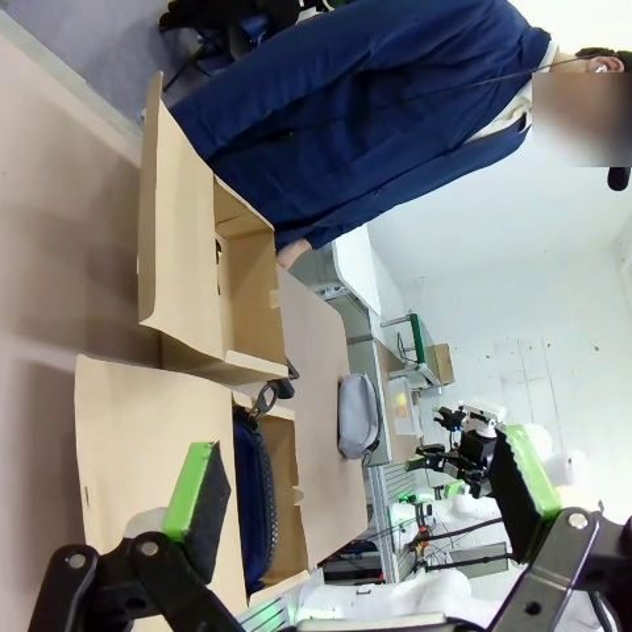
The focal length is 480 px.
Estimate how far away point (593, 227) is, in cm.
341.9
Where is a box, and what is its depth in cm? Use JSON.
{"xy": [211, 302], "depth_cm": 50.8}
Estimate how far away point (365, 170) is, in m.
0.853
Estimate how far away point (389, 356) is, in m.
2.393
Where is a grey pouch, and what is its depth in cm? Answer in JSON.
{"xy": [357, 395], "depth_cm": 118.1}
